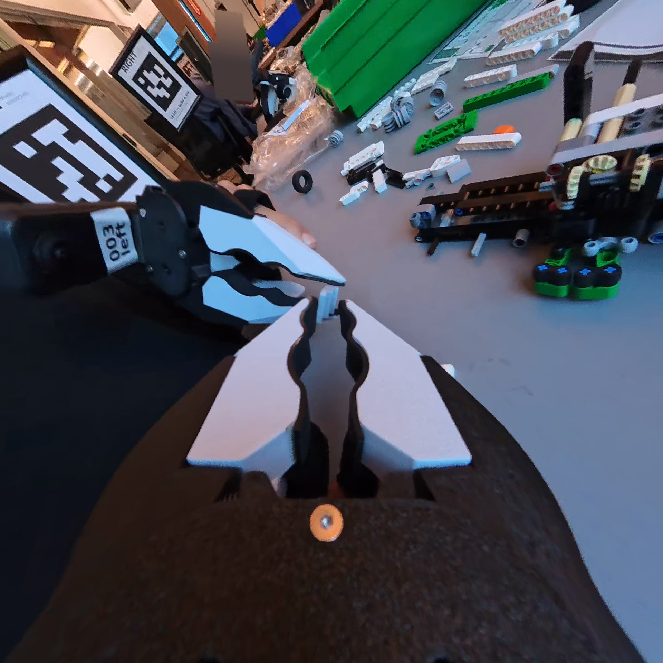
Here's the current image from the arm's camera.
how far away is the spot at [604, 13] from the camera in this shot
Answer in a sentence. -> The distance between the lens and the spot at [604, 13] is 23.0 centimeters.
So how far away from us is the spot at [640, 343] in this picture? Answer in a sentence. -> In camera coordinates, the spot at [640, 343] has a depth of 11.9 centimeters.
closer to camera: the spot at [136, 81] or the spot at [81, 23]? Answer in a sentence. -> Between the spot at [136, 81] and the spot at [81, 23], the one closer to the camera is the spot at [136, 81].
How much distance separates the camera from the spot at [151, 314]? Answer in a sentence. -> The image puts the spot at [151, 314] at a depth of 29.8 centimeters.
